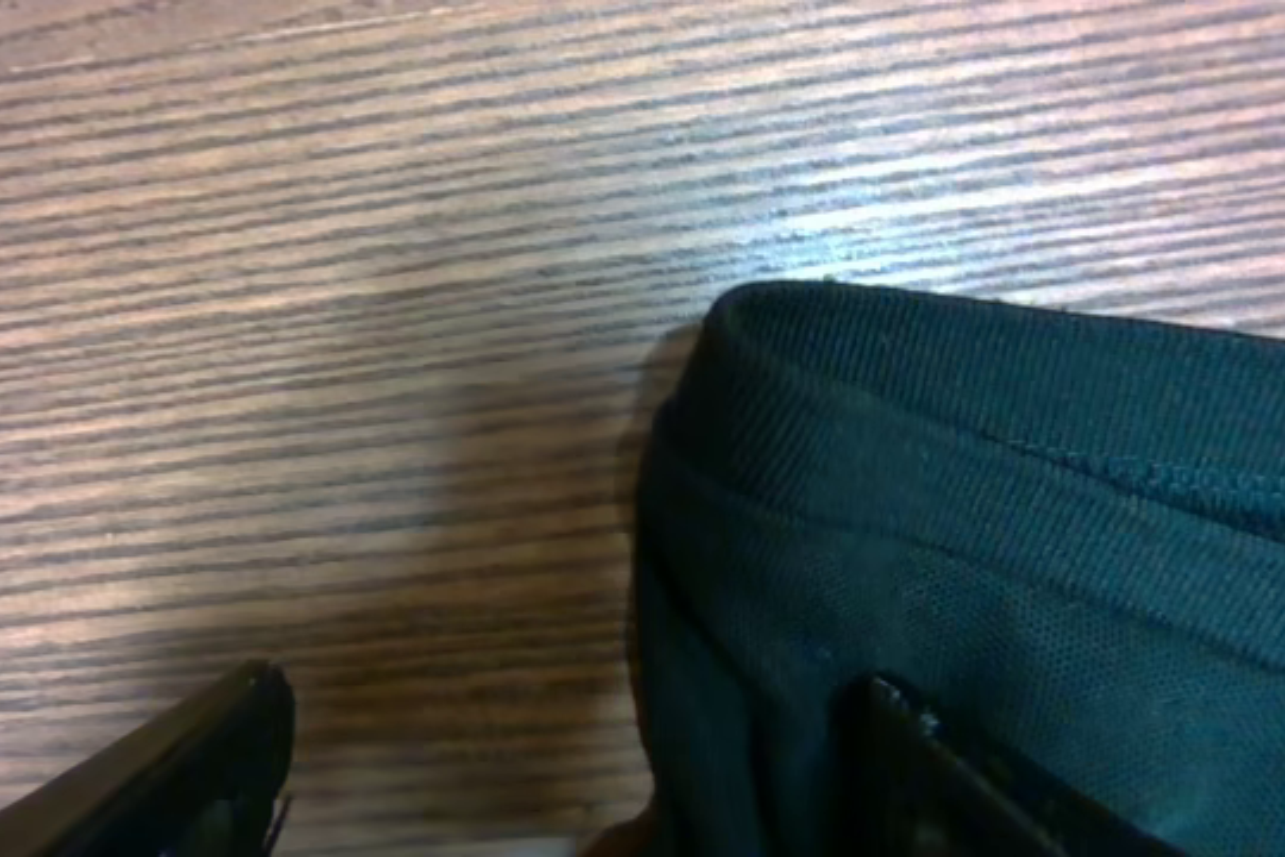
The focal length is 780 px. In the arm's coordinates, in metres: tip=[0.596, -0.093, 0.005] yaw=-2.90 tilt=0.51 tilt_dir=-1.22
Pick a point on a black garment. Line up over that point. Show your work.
Black garment: pixel (986, 498)
Going straight down, the gripper lands at: (575, 689)
Error right in the picture: about 0.047 m
Error up in the picture: about 0.027 m
Picture right, in the arm's axes = (cos(yaw), sin(yaw)) = (cos(-2.90), sin(-2.90)) = (-0.971, -0.239)
Picture up, in the arm's axes = (-sin(yaw), cos(yaw)) = (0.239, -0.971)
Move = error right * picture right + error up * picture up = 0.047 * (-0.971, -0.239) + 0.027 * (0.239, -0.971) = (-0.039, -0.037) m
Goal = tip + move = (0.596, -0.093) + (-0.039, -0.037) = (0.557, -0.130) m
Length of the move = sqrt((-0.039)^2 + (-0.037)^2) = 0.054 m
Lined up already (within 0.02 m)? 0.054 >= 0.02, so no
